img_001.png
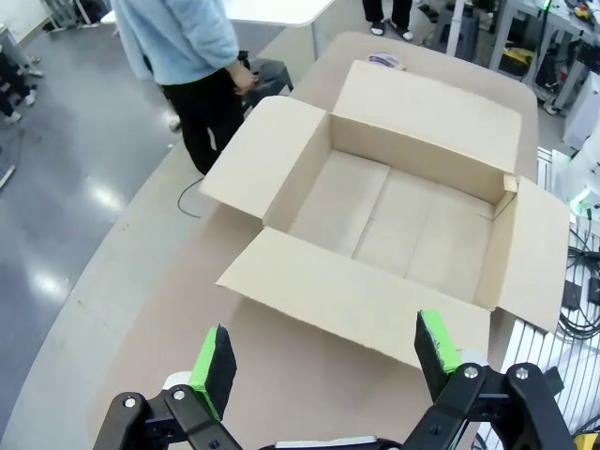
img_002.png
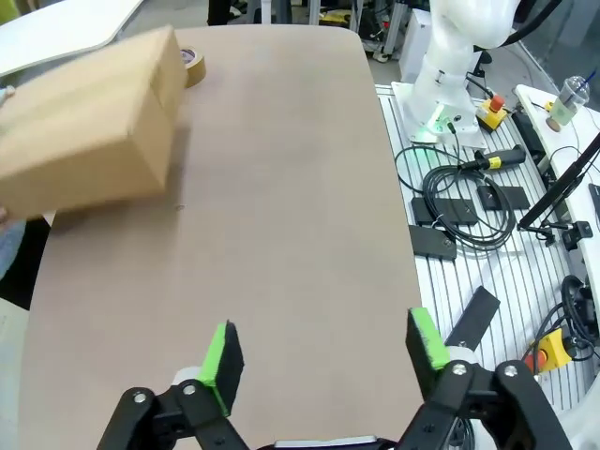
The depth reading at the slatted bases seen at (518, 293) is 62 cm.
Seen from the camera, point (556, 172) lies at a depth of 72 cm.
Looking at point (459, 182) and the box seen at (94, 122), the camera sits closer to the box seen at (94, 122).
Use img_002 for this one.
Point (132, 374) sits 38 cm from the camera.
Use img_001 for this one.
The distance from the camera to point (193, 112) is 122 cm.
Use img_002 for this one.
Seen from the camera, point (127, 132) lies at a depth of 31 cm.
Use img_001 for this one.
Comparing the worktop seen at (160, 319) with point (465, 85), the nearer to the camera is the worktop seen at (160, 319).
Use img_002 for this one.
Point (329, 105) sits 64 cm from the camera.
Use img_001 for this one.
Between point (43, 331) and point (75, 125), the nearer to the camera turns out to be point (43, 331).
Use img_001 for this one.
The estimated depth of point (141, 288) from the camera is 153 cm.
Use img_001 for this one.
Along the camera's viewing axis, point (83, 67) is 266 cm out.
